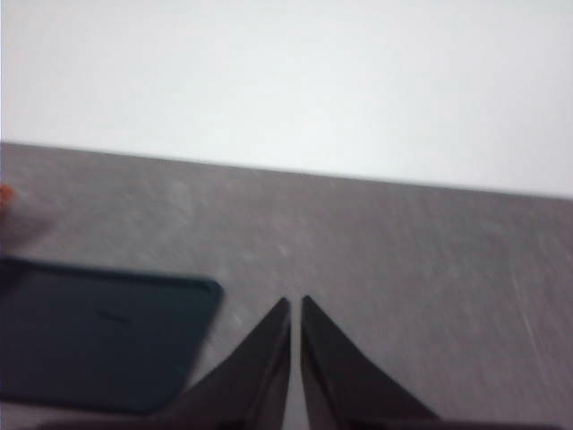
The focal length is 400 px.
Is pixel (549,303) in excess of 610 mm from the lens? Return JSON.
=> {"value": false}
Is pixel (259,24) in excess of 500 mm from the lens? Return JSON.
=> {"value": true}
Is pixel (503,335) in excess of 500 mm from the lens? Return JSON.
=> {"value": false}
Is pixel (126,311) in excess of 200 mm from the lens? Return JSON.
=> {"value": true}
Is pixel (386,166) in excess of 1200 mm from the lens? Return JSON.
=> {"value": false}
